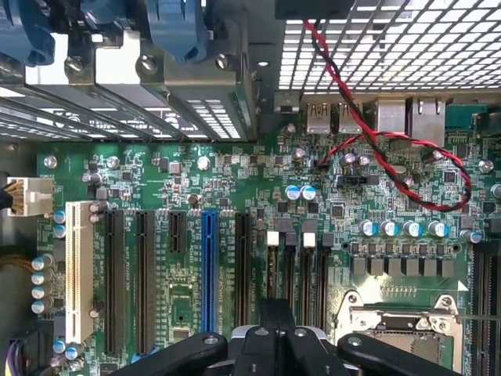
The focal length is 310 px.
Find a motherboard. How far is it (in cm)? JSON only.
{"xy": [169, 239], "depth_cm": 18.6}
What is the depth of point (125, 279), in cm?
19.7
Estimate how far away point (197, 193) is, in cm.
19.5
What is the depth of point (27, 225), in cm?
19.7
